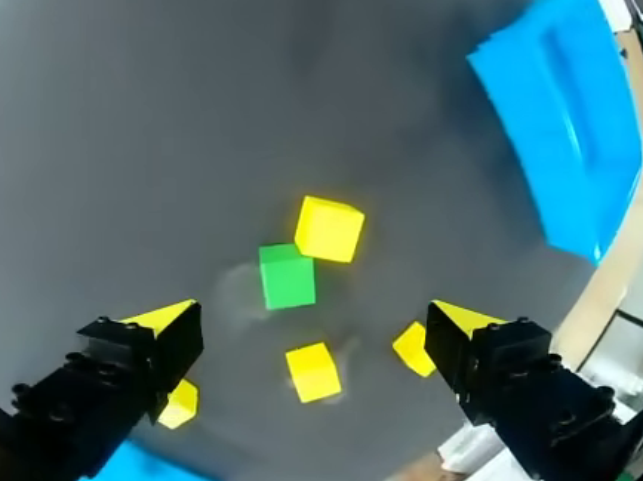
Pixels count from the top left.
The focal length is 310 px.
- width of the green cube?
A. 1.2 inches B. 0.6 inches C. 0.3 inches
- A.
